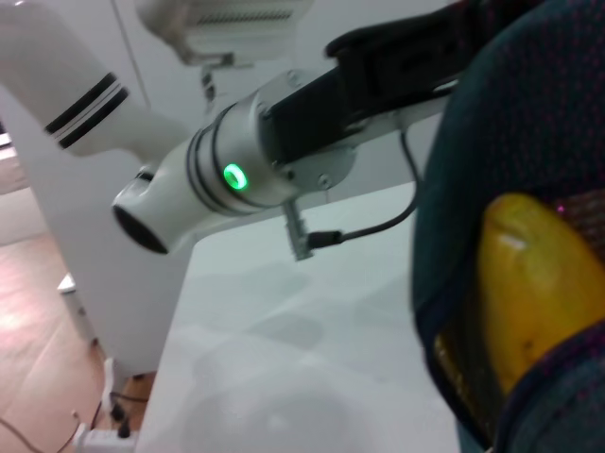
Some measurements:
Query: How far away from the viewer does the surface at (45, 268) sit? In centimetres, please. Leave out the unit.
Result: 269.6
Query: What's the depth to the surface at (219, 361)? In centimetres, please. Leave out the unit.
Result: 41.5
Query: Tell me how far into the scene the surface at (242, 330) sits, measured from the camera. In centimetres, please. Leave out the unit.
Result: 44.7
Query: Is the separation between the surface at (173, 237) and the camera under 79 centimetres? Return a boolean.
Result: True
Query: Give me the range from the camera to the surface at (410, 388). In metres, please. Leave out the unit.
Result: 0.346
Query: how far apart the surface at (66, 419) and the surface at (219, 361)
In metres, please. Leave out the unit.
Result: 1.391
